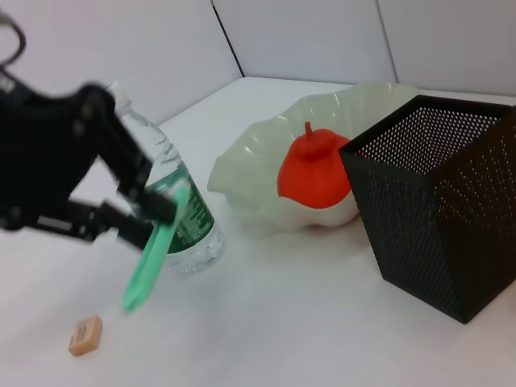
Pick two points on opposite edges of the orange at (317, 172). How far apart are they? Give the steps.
Physical span ≈ 6.9 cm
Edges: (305, 206), (333, 132)
Span in the image = sqrt((333 - 305)^2 + (206 - 132)^2) = 79 px
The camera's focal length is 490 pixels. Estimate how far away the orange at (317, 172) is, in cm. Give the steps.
Distance = focal length * physical span / span in the image = 490 * 6.9 / 79 = 42.8 cm
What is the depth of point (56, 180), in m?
0.250
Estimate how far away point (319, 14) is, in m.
0.655
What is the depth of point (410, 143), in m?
0.325
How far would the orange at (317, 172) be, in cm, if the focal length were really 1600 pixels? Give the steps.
Distance = focal length * physical span / span in the image = 1600 * 6.9 / 79 = 139.7 cm
